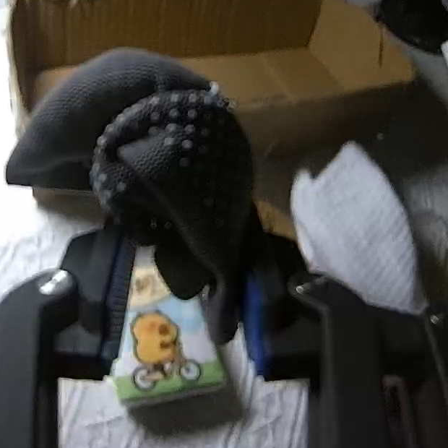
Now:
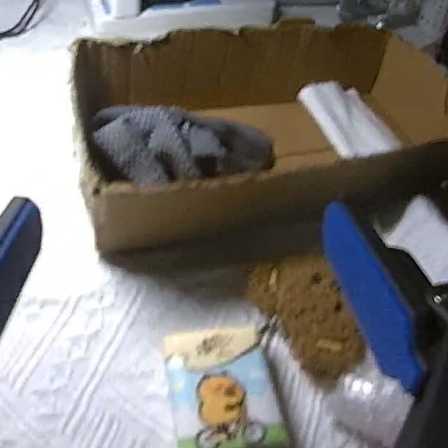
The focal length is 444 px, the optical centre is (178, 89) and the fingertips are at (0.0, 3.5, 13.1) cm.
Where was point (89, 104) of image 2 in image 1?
[26, 56]
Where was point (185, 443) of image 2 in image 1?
[122, 382]
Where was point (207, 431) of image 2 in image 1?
[142, 370]
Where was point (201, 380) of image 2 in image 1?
[135, 319]
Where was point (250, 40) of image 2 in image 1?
out of view
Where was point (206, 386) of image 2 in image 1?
[140, 325]
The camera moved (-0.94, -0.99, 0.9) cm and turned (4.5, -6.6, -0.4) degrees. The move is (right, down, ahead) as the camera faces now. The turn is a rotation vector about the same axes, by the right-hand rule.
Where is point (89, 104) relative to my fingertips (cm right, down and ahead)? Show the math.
Same point in image 1: (26, 56)
Lens distortion: too large to triangulate
Depth ~ 30.2 cm
Right of the camera = (x - centre x) * depth / focal length = (89 - 178) * 30.2 / 444 = -6.1 cm
Down from the camera = (y - centre y) * depth / focal length = (104 - 89) * 30.2 / 444 = 1.0 cm
Offset = (right, down, depth) - fingertips = (-6.1, 1.0, 30.2) - (0.0, 3.5, 13.1) = (-6.1, -2.5, 17.1) cm
Between the fingers? no
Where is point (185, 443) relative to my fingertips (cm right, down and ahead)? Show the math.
Same point in image 1: (122, 382)
Lens distortion: too large to triangulate
Depth ~ 13.7 cm
Right of the camera ~ 0.3 cm
Down from the camera ~ 14.3 cm
Offset = (right, down, depth) - fingertips = (0.3, 14.3, 13.7) - (0.0, 3.5, 13.1) = (0.3, 10.8, 0.6) cm
Between the fingers? no
